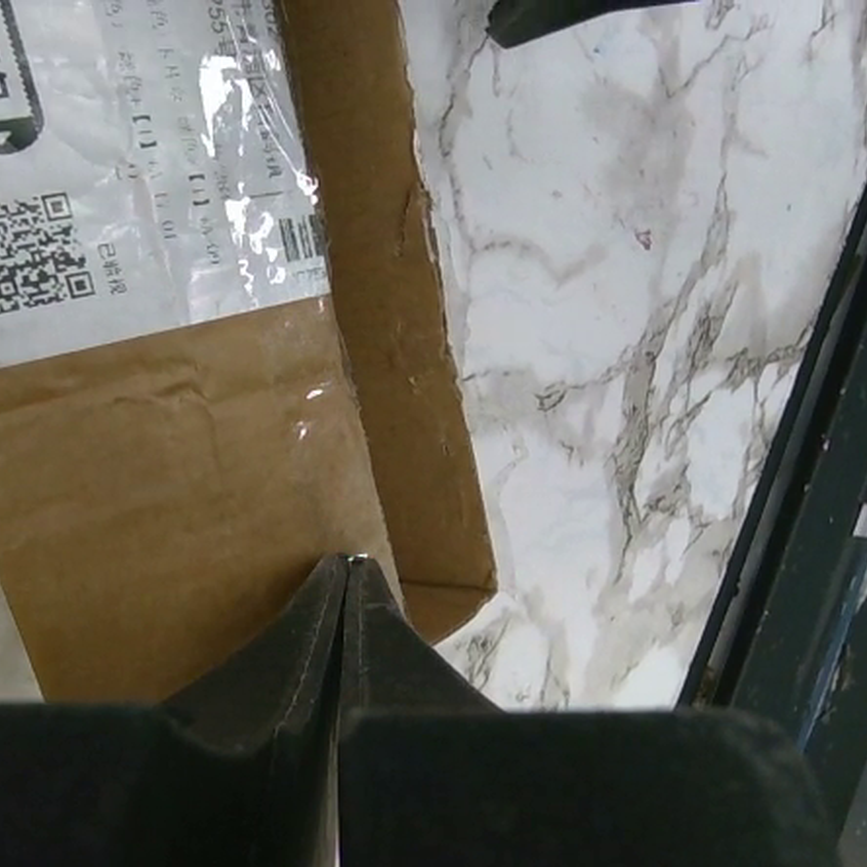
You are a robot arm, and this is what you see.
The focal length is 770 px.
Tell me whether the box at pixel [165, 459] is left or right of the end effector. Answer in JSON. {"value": "left"}
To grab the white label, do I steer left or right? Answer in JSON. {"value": "left"}
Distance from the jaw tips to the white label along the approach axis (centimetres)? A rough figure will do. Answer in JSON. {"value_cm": 3}
